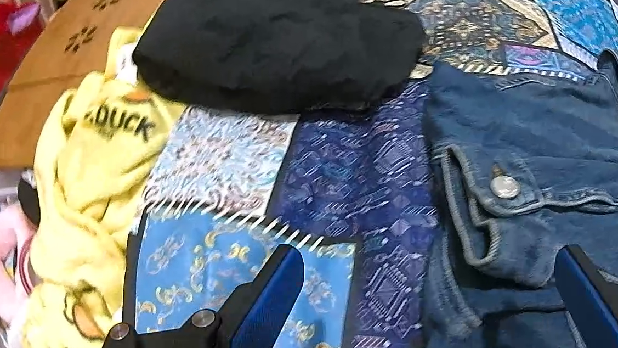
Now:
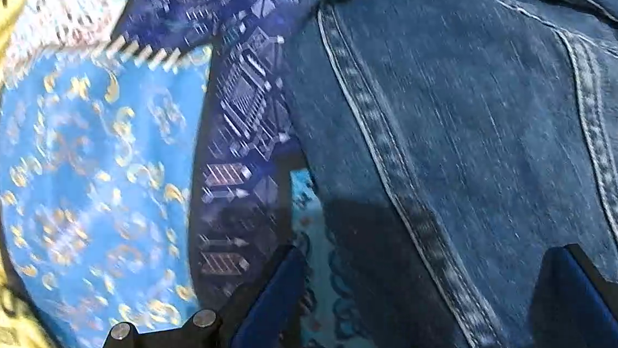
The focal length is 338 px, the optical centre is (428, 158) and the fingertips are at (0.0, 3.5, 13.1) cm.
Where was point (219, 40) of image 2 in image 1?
[361, 241]
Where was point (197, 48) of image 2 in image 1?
[342, 244]
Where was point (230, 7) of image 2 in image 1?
[369, 219]
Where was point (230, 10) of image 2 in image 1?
[371, 223]
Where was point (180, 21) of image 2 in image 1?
[322, 213]
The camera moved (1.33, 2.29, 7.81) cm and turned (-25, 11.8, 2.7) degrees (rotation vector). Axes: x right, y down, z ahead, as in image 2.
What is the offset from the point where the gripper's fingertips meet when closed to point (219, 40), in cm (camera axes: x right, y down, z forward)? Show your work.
In image 1: (361, 241)
Lens distortion: too large to triangulate
Depth ≈ 14.1 cm
Right of the camera ≈ -10.7 cm
Down from the camera ≈ -6.0 cm
From the fingertips = (right, down, depth) - fingertips = (-10.7, -6.0, 14.1) - (0.0, 3.5, 13.1) = (-10.7, -9.5, 1.0) cm
Between the fingers? no
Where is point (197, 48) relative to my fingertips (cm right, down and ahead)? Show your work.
In image 1: (342, 244)
Lens distortion: too large to triangulate
Depth ≈ 14.6 cm
Right of the camera ≈ -12.7 cm
Down from the camera ≈ -6.0 cm
From the fingertips = (right, down, depth) - fingertips = (-12.7, -6.0, 14.6) - (0.0, 3.5, 13.1) = (-12.7, -9.5, 1.5) cm
Between the fingers? no
